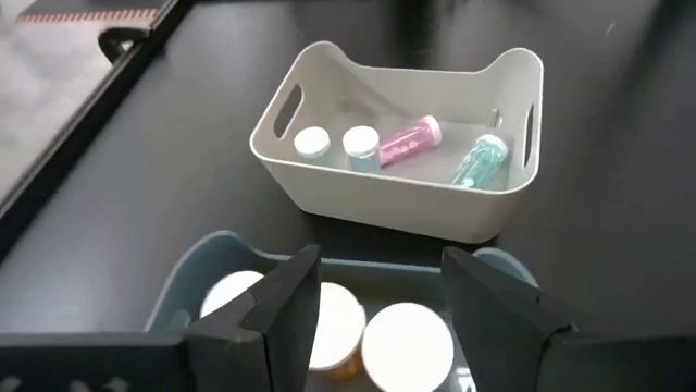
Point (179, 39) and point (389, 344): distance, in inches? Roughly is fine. ~21 inches
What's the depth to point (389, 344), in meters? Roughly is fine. I'd say 0.18 meters.
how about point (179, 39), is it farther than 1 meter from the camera No
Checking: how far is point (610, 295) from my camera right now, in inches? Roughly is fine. Somewhere near 9 inches.
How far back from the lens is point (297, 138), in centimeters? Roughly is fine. It's 27 centimeters away.
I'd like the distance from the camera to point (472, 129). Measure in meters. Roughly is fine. I'd estimate 0.33 meters.
